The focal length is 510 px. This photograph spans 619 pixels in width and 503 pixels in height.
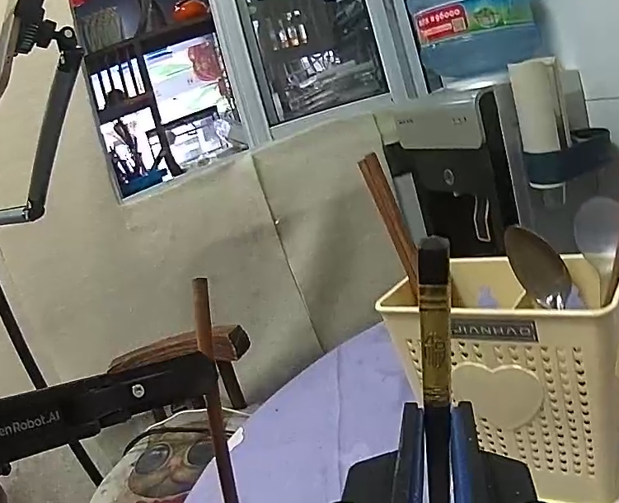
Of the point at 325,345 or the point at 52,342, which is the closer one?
the point at 52,342

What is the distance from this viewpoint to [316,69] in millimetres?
1181

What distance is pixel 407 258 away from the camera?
32.2 centimetres

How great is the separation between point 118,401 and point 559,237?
0.966 meters

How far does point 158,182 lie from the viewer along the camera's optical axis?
3.673ft

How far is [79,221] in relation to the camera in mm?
1000

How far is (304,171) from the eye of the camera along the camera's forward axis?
1.125 m

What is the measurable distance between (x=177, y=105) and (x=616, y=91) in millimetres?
984

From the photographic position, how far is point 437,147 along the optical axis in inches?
39.39

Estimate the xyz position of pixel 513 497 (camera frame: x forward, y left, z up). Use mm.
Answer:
(78, -35, -45)

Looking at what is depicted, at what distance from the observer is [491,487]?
81 mm

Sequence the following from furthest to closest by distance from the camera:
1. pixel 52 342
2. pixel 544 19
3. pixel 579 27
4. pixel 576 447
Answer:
pixel 52 342 → pixel 544 19 → pixel 579 27 → pixel 576 447

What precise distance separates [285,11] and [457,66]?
1.492 ft

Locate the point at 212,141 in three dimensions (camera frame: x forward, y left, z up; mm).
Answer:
(1202, 243, 264)

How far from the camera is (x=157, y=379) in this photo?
7.57 inches

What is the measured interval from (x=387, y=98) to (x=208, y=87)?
44.0 cm
